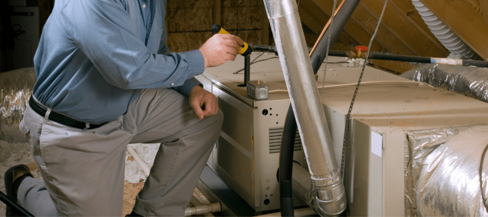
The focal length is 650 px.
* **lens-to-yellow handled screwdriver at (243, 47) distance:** 10.0 ft.
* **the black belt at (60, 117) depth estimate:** 9.2 ft.
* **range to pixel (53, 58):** 9.0 ft.
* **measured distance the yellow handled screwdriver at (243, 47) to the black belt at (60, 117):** 2.9 ft.
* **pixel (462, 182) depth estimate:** 7.6 ft.
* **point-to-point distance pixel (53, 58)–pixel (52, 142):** 1.2 ft.
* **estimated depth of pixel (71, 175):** 9.2 ft.
